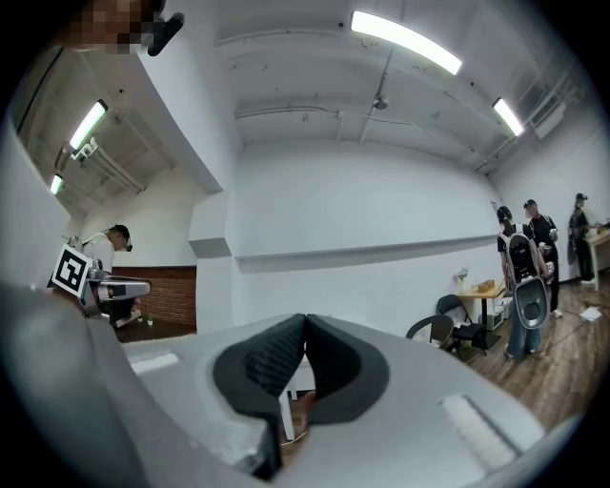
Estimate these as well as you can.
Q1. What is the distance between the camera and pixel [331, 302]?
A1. around 1.37 m

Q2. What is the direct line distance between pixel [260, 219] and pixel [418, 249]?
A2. around 1.92 m

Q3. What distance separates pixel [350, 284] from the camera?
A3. around 1.43 m

